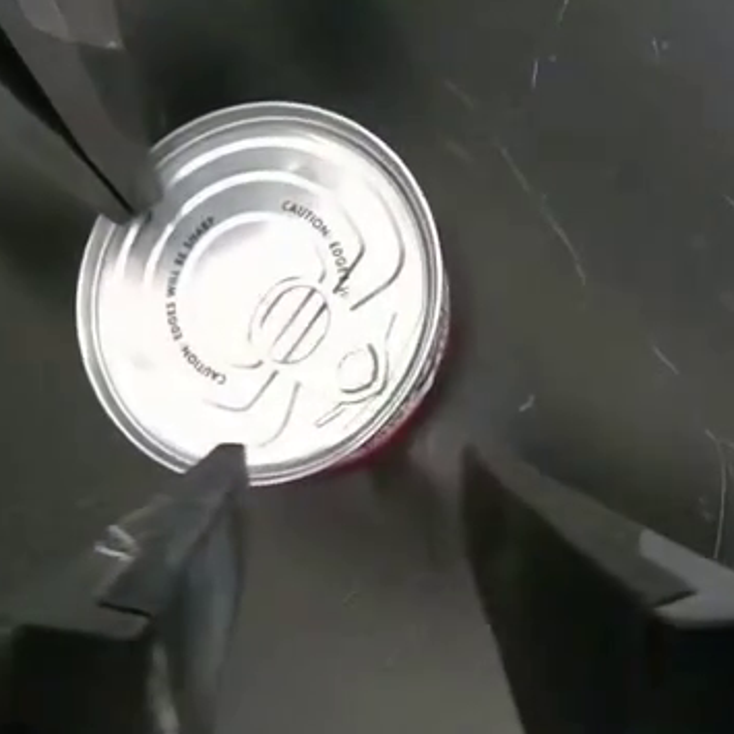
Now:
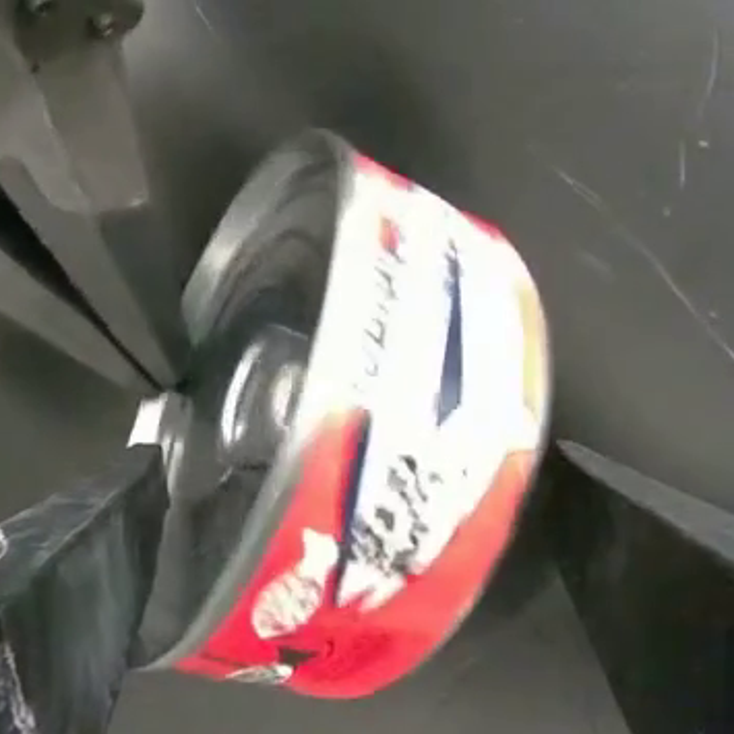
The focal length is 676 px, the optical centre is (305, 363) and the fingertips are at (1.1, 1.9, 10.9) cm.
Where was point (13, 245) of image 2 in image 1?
[0, 68]
